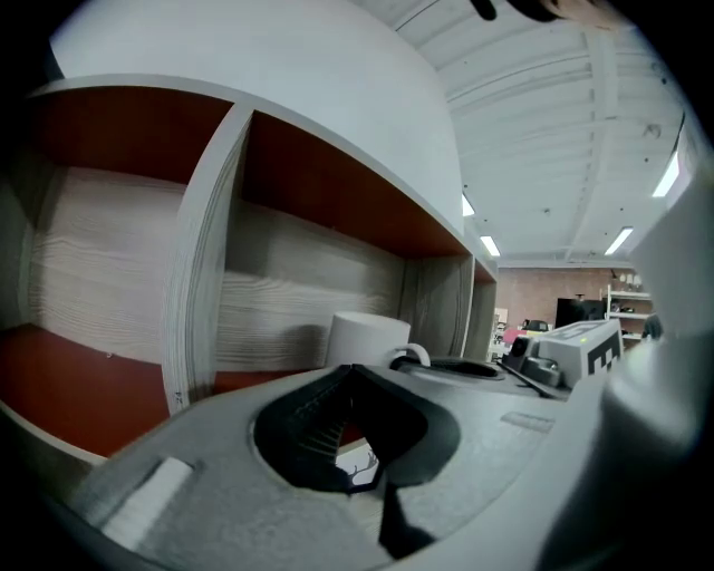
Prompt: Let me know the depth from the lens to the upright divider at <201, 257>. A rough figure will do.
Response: Approximately 0.06 meters.

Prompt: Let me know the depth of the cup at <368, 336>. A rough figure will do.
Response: Approximately 0.14 meters.

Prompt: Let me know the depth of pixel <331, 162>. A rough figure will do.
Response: Approximately 0.10 meters.

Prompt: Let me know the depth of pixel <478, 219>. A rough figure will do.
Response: Approximately 2.75 meters.

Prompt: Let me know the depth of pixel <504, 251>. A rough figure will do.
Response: Approximately 3.71 meters.

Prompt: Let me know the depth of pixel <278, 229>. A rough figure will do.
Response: Approximately 0.19 meters.

